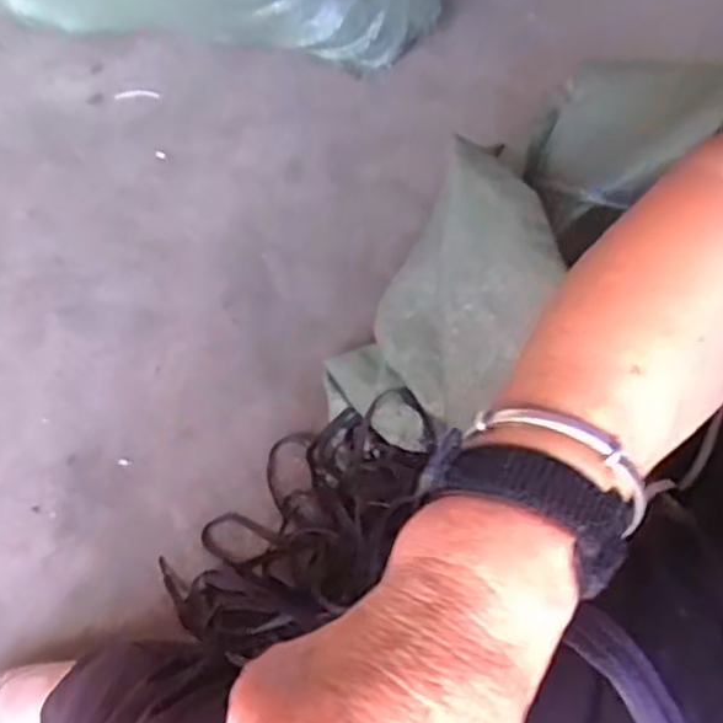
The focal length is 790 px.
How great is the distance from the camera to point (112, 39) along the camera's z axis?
4.128 ft

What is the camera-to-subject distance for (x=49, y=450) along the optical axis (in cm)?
84.3

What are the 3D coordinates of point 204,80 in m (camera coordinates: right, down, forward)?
(-0.247, -0.438, 1.231)

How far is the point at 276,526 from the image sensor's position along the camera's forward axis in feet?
2.58

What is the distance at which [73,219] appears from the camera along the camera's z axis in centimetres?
105.2

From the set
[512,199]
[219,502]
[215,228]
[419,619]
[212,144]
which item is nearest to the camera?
[419,619]

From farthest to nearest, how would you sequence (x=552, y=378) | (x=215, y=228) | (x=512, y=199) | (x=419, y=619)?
1. (x=215, y=228)
2. (x=512, y=199)
3. (x=552, y=378)
4. (x=419, y=619)

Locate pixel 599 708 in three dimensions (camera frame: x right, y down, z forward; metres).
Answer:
(0.087, 0.129, 0.303)

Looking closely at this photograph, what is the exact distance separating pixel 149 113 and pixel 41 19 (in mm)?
239

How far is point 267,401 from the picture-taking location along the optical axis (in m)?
0.87

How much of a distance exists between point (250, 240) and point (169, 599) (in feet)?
1.68

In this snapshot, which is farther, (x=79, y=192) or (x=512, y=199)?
(x=79, y=192)

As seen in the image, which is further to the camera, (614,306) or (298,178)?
(298,178)

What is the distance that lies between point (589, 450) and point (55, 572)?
64.4 centimetres

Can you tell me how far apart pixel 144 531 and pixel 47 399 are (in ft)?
0.70

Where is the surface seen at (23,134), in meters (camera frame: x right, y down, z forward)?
(-0.507, -0.341, 1.148)

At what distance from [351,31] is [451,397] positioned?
786 millimetres

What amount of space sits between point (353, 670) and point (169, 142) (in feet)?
3.48

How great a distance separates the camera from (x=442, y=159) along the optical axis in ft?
3.52

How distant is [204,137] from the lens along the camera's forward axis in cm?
118.9

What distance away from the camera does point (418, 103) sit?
1.39m

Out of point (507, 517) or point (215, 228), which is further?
point (215, 228)

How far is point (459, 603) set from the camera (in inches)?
9.03
